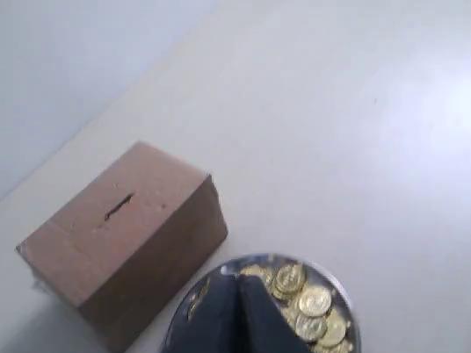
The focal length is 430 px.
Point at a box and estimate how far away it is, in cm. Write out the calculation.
Position in the image: (125, 250)
Opposite edges: (67, 302), (202, 172)
Apparent size = √((202 − 67)² + (302 − 172)²) = 187 px
Real size ≈ 19.2 cm
Depth = focal length × real size / apparent size = 430 × 19.2 / 187 = 44.1 cm
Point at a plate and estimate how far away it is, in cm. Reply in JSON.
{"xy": [352, 327], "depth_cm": 43.5}
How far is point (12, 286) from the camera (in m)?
0.580
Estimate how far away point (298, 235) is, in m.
0.535
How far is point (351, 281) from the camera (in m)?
0.479
